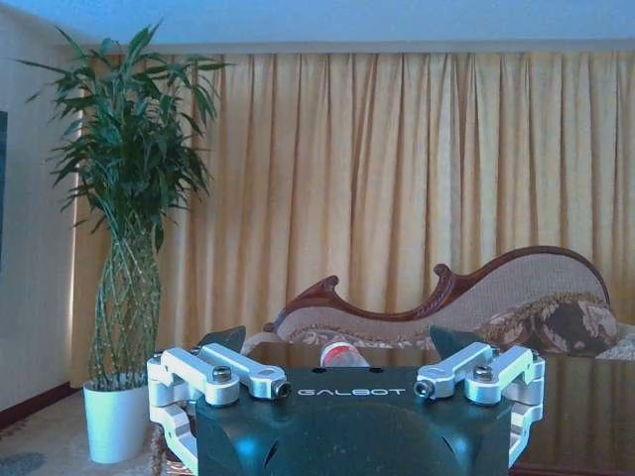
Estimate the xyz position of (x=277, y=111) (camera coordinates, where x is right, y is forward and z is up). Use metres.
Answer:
(-0.285, 2.625, 0.889)

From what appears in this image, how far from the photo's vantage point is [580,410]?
1.702 ft

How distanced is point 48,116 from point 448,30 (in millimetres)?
2486

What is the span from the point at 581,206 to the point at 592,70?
0.894m

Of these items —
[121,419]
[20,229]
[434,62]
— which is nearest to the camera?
[121,419]

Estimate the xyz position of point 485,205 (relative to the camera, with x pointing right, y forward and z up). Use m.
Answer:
(1.069, 2.510, 0.243)

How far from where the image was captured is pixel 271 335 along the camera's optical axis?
1.928m

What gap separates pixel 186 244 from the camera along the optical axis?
2616 millimetres

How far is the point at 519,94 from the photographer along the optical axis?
2.541 meters

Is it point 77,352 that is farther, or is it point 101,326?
point 77,352

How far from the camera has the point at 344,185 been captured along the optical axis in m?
2.549

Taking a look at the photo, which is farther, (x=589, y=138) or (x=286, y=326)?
(x=589, y=138)

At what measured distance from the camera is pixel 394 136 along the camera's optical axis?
2552mm

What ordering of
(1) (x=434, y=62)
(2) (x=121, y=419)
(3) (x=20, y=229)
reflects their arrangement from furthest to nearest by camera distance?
1. (1) (x=434, y=62)
2. (3) (x=20, y=229)
3. (2) (x=121, y=419)

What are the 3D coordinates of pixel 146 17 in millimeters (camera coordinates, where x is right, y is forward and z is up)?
(-959, 2141, 1253)

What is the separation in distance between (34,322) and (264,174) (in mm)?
1685

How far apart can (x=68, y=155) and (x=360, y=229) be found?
1660 millimetres

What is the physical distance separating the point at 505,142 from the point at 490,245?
0.684m

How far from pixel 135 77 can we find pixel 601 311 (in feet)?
8.159

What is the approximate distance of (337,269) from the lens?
2517mm

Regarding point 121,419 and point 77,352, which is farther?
point 77,352

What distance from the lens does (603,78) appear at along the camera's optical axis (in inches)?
98.66

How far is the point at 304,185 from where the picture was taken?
2.599 m
